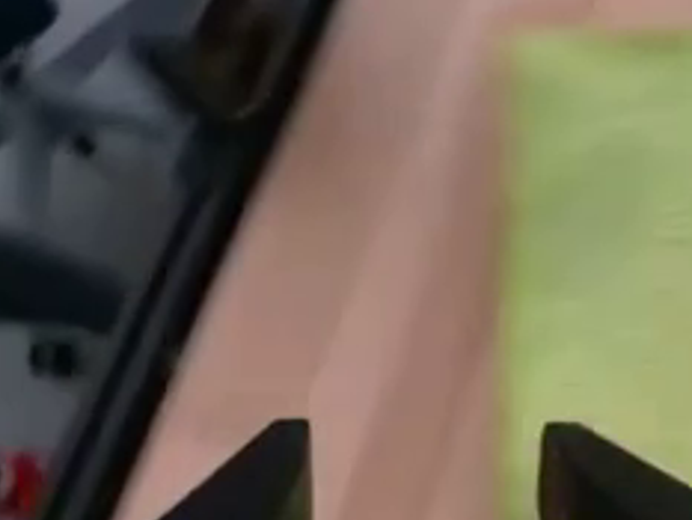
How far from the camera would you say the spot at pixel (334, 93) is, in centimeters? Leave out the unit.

34.0

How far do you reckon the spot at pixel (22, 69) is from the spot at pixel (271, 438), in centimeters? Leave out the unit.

136.8

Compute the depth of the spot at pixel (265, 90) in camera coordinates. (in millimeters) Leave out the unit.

335

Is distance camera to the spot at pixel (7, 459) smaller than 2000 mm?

yep

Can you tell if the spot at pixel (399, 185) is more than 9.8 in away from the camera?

yep

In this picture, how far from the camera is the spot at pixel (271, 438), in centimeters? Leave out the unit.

9.9

